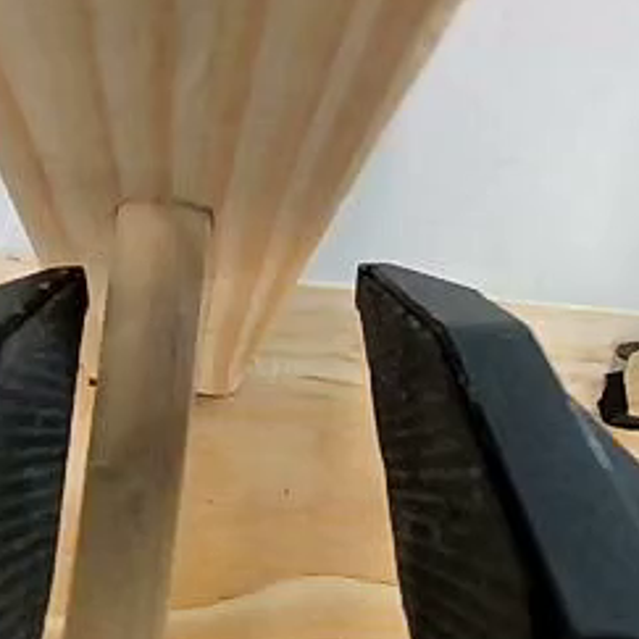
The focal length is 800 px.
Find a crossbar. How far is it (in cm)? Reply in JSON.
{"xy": [143, 503], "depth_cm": 9.2}
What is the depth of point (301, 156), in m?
0.091
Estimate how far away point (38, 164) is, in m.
0.097
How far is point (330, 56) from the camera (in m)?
0.076
